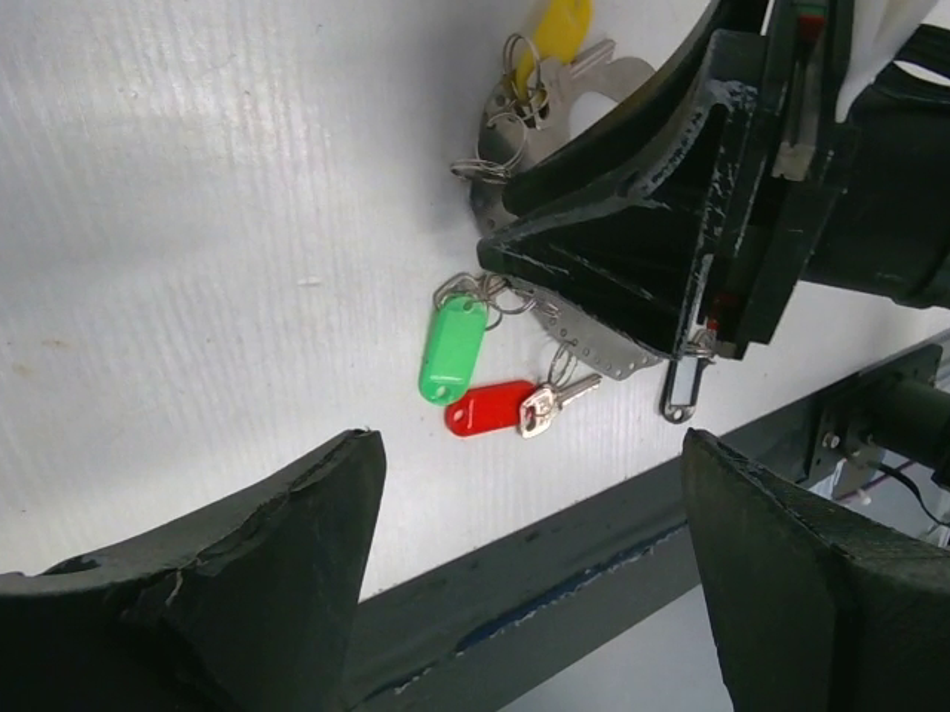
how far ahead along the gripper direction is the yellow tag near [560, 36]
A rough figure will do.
18cm.
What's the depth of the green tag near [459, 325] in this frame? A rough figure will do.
27cm.
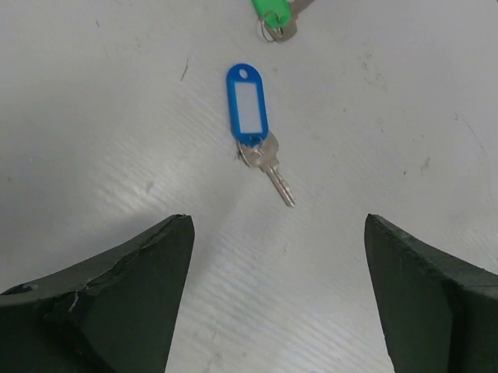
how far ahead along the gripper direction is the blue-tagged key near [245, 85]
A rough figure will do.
9cm.
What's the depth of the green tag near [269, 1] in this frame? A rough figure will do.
21cm.
